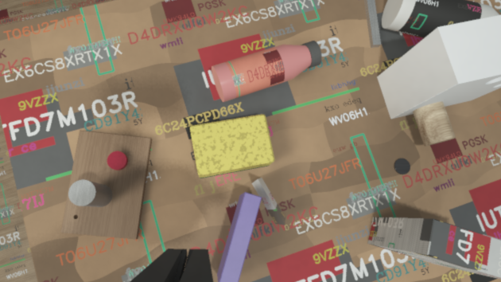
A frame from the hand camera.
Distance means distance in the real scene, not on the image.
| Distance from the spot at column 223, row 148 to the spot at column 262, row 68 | 10.0 centimeters |
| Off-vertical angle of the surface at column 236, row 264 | 90 degrees |
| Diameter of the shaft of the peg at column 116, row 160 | 2.1 centimeters |
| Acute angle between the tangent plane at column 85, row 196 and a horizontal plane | 0 degrees |
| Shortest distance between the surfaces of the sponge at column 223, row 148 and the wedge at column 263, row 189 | 1.2 centimeters |
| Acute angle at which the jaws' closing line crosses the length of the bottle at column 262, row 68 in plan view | 22 degrees |
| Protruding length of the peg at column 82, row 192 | 5.4 centimeters |
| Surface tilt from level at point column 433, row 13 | 32 degrees |
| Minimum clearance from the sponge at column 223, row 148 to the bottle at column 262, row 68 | 2.6 centimeters |
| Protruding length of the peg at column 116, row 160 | 0.7 centimeters |
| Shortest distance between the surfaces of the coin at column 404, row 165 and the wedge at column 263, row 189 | 15.2 centimeters |
